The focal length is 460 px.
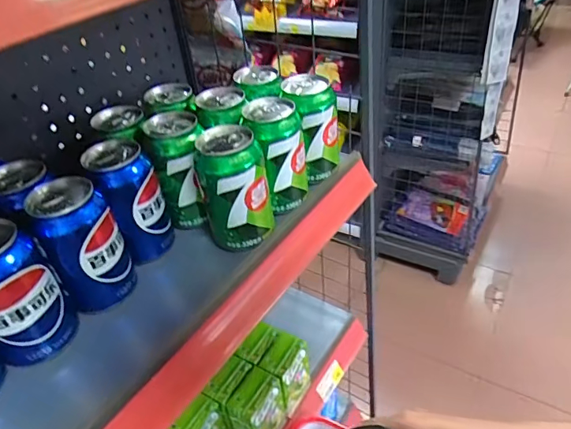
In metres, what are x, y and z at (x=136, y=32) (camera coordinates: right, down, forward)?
(-0.190, -0.232, 0.585)

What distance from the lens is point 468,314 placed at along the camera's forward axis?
191.6 centimetres

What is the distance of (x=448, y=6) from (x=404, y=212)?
81.6 cm

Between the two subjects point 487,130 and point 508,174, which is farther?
point 508,174

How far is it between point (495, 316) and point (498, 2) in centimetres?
127.0

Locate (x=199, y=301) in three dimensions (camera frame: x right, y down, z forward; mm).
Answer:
(-98, 100, 525)

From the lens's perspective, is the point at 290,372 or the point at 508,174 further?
the point at 508,174

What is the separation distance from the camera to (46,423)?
40.2 cm

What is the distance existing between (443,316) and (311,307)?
49.44 inches

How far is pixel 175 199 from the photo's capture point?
47.5cm

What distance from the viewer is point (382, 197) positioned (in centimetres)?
174.7

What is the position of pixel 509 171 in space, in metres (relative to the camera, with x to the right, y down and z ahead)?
(1.103, -0.211, 2.252)

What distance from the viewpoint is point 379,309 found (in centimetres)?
187.7

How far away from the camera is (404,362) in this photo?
178.9cm

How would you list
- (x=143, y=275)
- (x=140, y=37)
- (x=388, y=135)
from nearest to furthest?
(x=143, y=275) < (x=140, y=37) < (x=388, y=135)

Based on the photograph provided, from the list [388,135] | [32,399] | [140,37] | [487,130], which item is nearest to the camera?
[32,399]

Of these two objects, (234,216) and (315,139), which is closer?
(234,216)

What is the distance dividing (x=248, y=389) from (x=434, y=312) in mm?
1481

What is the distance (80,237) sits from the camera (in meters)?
0.374

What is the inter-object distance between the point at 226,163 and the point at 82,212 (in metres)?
0.125

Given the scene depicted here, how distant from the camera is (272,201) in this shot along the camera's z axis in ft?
1.588

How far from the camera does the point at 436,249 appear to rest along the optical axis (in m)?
1.741

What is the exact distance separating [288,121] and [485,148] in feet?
4.073
